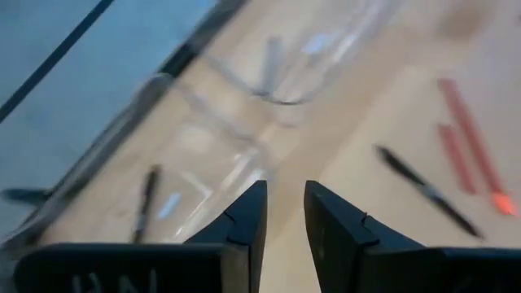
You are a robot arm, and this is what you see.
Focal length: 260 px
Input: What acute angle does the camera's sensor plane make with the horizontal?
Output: 15°
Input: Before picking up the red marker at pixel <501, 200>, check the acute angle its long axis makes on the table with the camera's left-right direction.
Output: 75°
